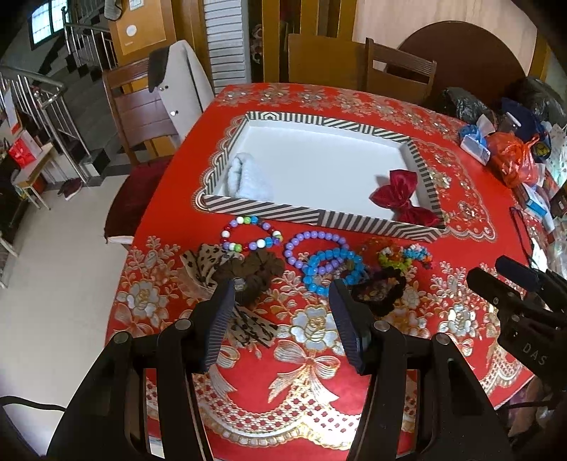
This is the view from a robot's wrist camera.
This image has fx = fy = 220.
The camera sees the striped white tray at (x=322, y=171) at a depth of 33 cm.
